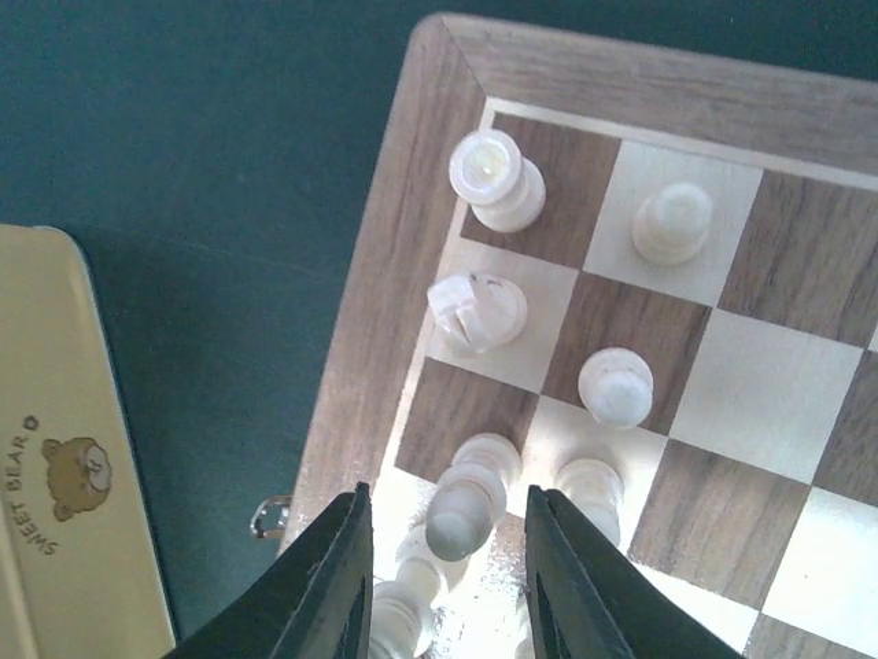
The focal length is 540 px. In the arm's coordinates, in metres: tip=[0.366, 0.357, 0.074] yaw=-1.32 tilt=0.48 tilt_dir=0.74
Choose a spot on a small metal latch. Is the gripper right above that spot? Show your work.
Small metal latch: pixel (276, 501)
Spot straight below the gripper: (449, 518)
Offset right in the picture ≈ -0.065 m
Offset up in the picture ≈ -0.020 m, ignoring height (the point only appears above the landing spot because of the viewpoint)
Picture right, in the arm's axes = (cos(yaw), sin(yaw)) = (cos(-1.32), sin(-1.32)) = (0.248, -0.969)
Picture up, in the arm's axes = (-sin(yaw), cos(yaw)) = (0.969, 0.248)
Move = offset right · picture right + offset up · picture up = -0.065 · (0.248, -0.969) + (-0.020) · (0.969, 0.248) = (-0.036, 0.058) m
Target = tip + move = (0.366, 0.357) + (-0.036, 0.058) = (0.330, 0.415) m
Distance to move = √((-0.036)² + 0.058²) = 0.068 m
Lined up (within 0.02 m)? 0.068 ≥ 0.02, so no
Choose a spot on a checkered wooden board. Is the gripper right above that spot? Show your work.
Checkered wooden board: pixel (748, 470)
Spot straight below the gripper: (449, 518)
Offset right in the picture ≈ 0.058 m
Offset up in the picture ≈ 0.002 m
Picture right, in the arm's axes = (cos(yaw), sin(yaw)) = (cos(-1.32), sin(-1.32)) = (0.248, -0.969)
Picture up, in the arm's axes = (-sin(yaw), cos(yaw)) = (0.969, 0.248)
Move = offset right · picture right + offset up · picture up = 0.058 · (0.248, -0.969) + 0.002 · (0.969, 0.248) = (0.016, -0.056) m
Target = tip + move = (0.366, 0.357) + (0.016, -0.056) = (0.382, 0.301) m
Distance to move = √(0.016² + (-0.056)²) = 0.058 m
Lined up (within 0.02 m)? 0.058 ≥ 0.02, so no
